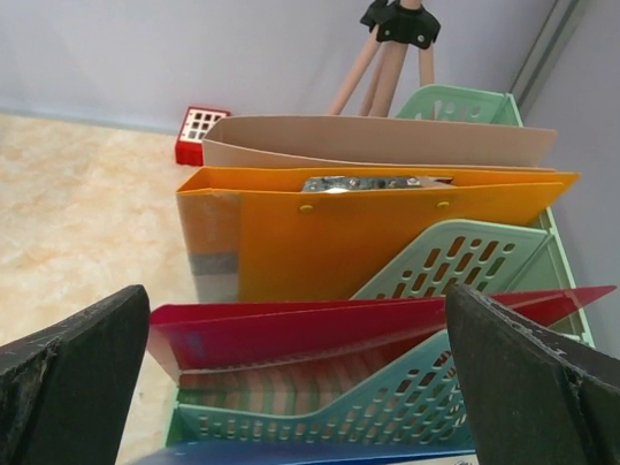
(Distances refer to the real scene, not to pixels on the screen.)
Measure the point at (347, 79) to the point at (207, 107), straight line.
=> 33.5 cm
Measure the point at (361, 425) to the point at (505, 153), straight line.
=> 22.6 cm
Measure the point at (36, 257) to the point at (351, 263), straight line.
=> 41.8 cm
Can you tell how far the point at (36, 257) is from the camera?
=> 59.0 cm
Determine whether the point at (351, 263) is positioned farther from the camera than the point at (347, 79). (Y/N)
=> N
Check whether the distance from the camera to the point at (505, 153) exceeds 50 cm. (Y/N)
=> N
Which sits closer to the camera, the point at (361, 425) or the point at (185, 38), in this frame?
=> The point at (361, 425)
What depth would a depth sensor at the camera report for the point at (207, 107)?
=> 75.6 cm
